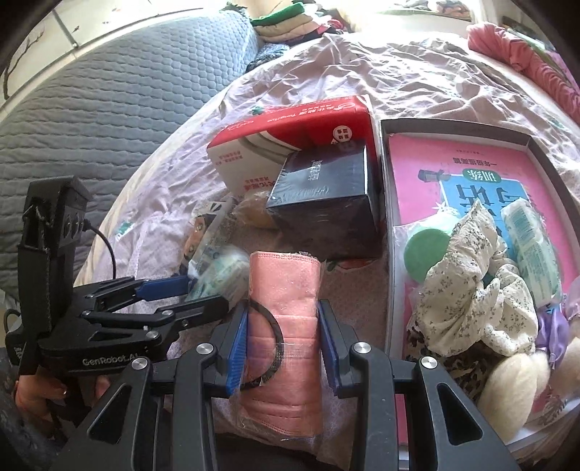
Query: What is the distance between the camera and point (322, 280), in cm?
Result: 18.7
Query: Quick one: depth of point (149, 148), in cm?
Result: 58.4
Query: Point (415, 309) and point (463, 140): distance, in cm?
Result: 22.7
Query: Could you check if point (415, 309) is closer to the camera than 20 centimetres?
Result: yes
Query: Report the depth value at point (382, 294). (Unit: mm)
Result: 154
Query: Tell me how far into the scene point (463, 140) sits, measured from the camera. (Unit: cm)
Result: 18.1
